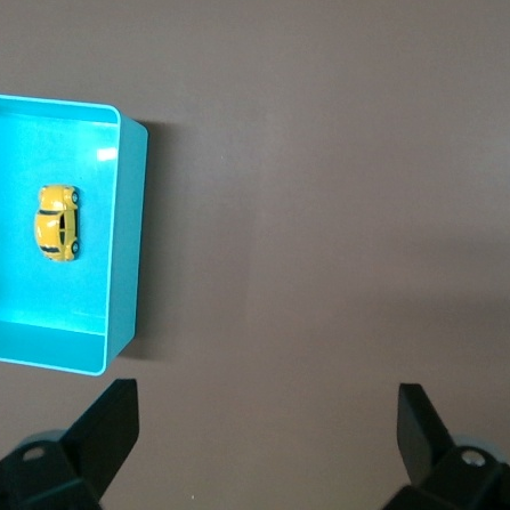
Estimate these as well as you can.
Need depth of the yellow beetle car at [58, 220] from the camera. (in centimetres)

58

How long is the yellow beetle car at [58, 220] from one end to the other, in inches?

4

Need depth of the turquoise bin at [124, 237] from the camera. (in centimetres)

54

